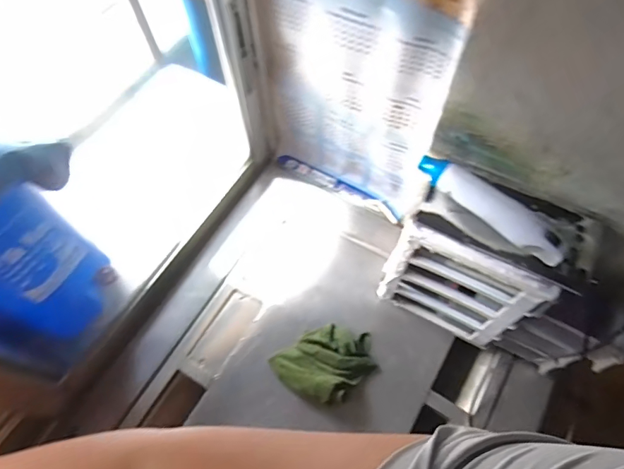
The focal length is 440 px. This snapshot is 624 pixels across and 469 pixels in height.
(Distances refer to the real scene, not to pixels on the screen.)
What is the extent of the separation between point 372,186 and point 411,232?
318 millimetres

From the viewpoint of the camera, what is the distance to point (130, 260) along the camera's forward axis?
847 mm

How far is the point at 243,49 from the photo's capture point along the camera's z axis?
2.316 ft

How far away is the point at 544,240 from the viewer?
55.1 centimetres

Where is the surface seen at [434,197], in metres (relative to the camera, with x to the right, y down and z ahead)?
(0.176, -0.053, 0.625)

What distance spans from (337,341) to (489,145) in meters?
0.40

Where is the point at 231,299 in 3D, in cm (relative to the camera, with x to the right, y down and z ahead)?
(-15.3, 12.5, 83.3)

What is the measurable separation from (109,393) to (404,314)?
541 mm

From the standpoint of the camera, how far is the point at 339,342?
76.0 centimetres

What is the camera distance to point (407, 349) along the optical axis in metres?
0.78

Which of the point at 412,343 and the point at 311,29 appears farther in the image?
the point at 412,343

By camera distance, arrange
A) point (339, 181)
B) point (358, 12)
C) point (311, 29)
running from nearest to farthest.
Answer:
1. point (358, 12)
2. point (311, 29)
3. point (339, 181)

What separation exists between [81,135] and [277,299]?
51.1 cm

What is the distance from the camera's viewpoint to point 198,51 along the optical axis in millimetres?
1063

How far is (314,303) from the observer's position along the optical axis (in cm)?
82.1

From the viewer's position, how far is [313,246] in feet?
2.89

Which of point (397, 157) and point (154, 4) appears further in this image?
point (154, 4)

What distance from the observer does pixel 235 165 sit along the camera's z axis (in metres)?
0.93

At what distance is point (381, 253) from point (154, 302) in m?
0.45

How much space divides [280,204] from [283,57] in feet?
0.94

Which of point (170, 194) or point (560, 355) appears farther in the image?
point (170, 194)

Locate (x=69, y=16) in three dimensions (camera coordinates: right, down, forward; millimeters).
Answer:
(-856, -769, 1538)

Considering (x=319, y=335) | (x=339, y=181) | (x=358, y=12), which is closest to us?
(x=358, y=12)
